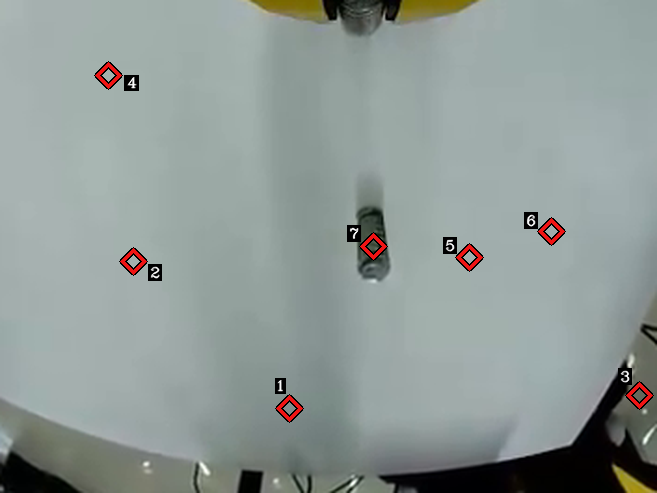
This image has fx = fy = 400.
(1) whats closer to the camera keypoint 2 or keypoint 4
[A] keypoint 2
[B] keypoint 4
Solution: B
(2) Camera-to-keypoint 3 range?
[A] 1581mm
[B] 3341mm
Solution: A
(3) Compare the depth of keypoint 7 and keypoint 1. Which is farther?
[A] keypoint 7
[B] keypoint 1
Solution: B
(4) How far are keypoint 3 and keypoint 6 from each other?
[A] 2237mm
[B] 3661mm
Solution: A
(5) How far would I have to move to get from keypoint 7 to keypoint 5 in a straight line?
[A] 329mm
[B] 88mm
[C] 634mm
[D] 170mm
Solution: B
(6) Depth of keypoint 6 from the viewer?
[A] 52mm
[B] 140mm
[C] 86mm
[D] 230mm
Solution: D
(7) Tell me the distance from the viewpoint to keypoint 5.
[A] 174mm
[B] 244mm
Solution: B
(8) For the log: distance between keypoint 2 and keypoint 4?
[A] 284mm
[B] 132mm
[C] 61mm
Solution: B
